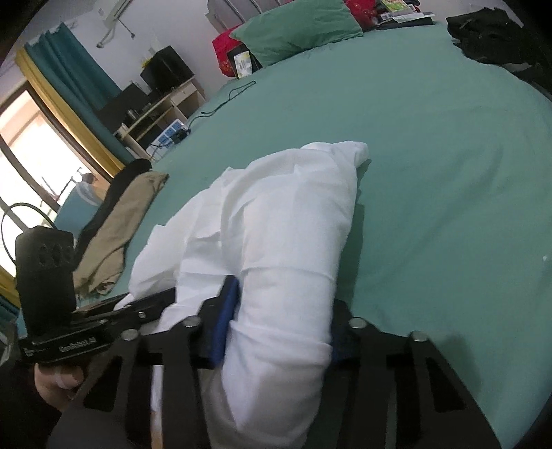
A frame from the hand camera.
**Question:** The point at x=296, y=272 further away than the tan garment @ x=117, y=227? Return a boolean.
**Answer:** false

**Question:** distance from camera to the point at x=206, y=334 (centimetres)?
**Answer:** about 7.6 centimetres

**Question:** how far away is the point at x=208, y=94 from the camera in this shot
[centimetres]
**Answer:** about 168.4 centimetres

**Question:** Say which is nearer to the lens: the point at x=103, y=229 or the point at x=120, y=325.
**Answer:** the point at x=120, y=325

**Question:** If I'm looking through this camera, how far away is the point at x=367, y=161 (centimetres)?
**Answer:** about 16.0 centimetres

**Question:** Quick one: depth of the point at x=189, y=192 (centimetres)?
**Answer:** about 30.6 centimetres

